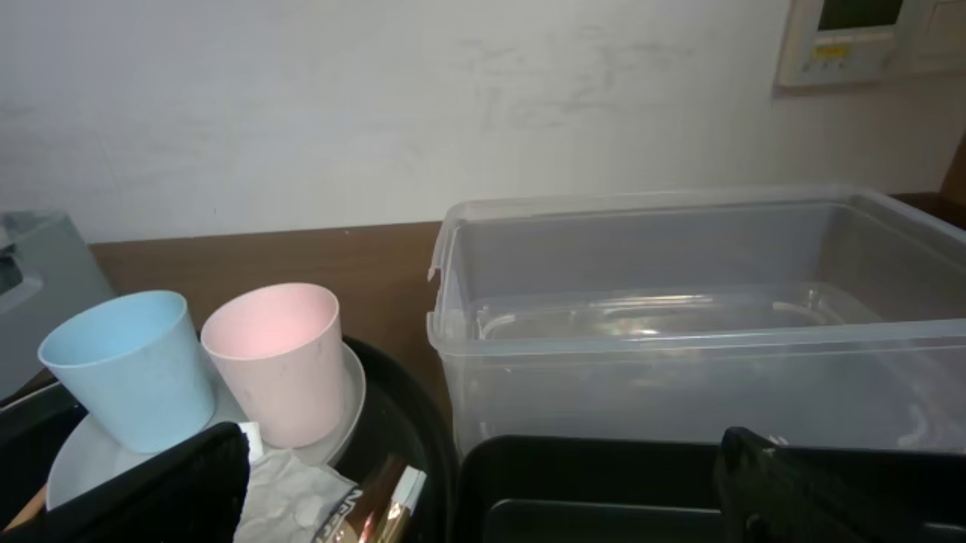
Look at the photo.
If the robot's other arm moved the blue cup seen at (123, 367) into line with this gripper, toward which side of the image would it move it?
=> right
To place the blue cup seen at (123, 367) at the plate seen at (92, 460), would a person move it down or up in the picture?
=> down
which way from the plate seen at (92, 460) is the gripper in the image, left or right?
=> right
